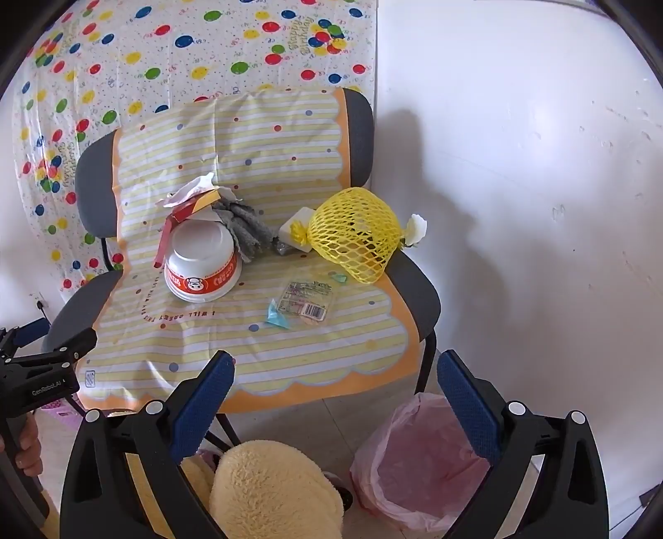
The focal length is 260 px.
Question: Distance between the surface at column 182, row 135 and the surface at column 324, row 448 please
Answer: about 86.6 cm

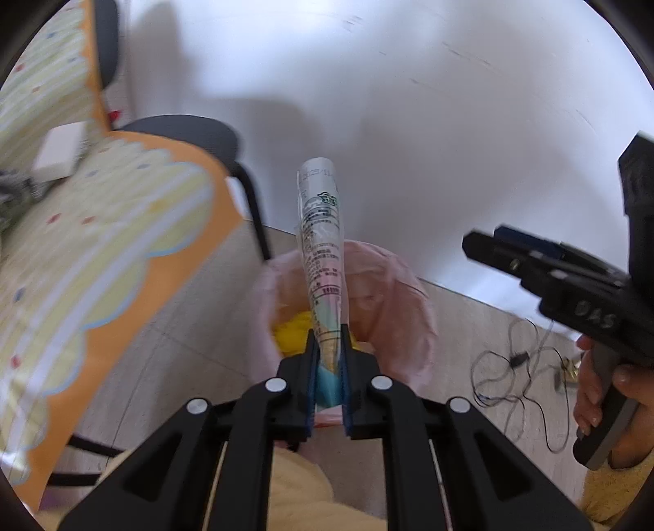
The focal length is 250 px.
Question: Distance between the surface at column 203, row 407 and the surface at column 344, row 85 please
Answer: about 55.5 cm

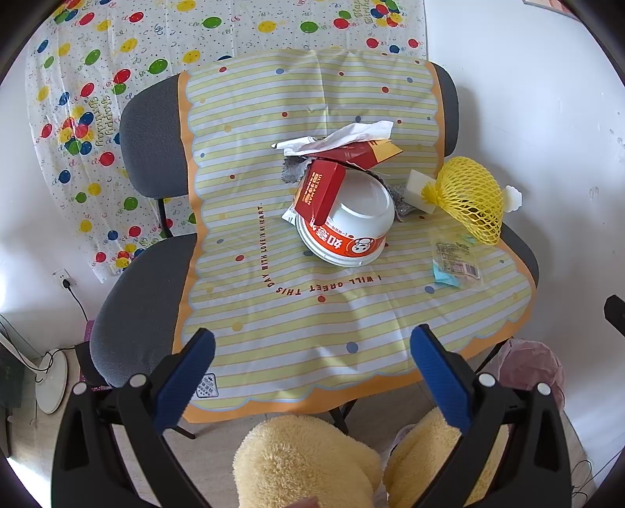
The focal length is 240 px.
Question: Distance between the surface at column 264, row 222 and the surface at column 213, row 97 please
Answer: about 28.4 cm

